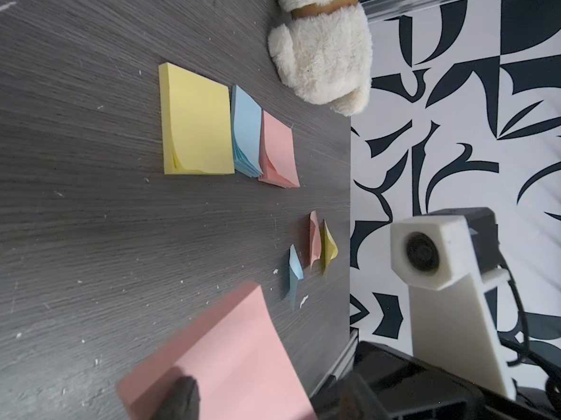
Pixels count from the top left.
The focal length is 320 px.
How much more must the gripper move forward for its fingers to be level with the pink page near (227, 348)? Looks like 0.3 inches.
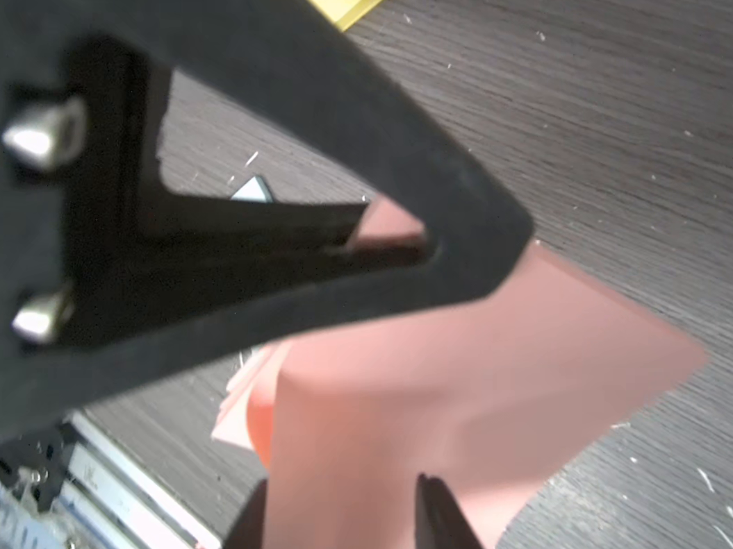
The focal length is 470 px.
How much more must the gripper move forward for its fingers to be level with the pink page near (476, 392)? Looks like 0.4 inches.
